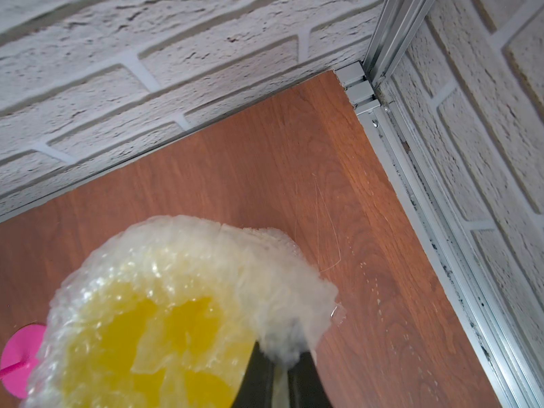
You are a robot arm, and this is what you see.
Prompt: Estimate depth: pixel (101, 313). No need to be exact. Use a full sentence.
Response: Along the camera's viewing axis, pixel (101, 313) is 10 centimetres out.

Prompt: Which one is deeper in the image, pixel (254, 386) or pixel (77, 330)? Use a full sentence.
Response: Checking pixel (77, 330) against pixel (254, 386), the farther from the camera turns out to be pixel (77, 330).

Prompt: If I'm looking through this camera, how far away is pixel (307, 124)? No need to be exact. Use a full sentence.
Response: The camera sees pixel (307, 124) at a depth of 30 centimetres.

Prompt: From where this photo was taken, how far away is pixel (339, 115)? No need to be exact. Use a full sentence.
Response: In camera coordinates, pixel (339, 115) has a depth of 29 centimetres.

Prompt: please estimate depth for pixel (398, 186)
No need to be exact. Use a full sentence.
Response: The picture puts pixel (398, 186) at a depth of 29 centimetres.

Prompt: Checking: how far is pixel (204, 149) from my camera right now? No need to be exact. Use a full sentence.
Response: The distance between the camera and pixel (204, 149) comes out to 31 centimetres.

